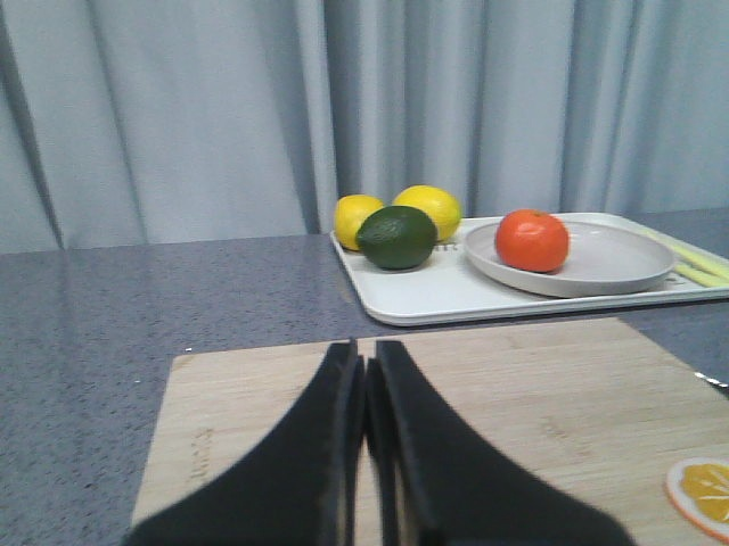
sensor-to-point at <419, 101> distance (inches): 29
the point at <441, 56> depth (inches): 27
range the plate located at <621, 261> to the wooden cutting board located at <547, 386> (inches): 12
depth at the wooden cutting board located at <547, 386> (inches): 14
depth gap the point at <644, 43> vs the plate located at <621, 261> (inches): 5
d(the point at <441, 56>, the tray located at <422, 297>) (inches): 13
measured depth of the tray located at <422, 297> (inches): 20
